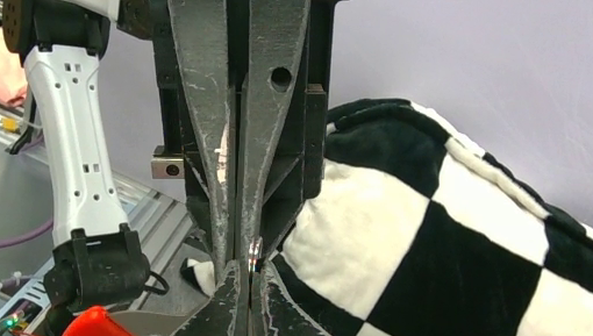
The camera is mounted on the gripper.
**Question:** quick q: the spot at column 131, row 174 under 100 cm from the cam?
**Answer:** yes

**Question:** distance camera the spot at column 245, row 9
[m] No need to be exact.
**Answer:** 0.19

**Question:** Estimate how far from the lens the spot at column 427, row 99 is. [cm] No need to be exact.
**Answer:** 68

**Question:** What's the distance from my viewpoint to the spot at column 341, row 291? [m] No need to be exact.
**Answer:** 0.57

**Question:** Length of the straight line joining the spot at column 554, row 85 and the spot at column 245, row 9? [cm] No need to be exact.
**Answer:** 57

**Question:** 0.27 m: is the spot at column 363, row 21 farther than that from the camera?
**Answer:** yes

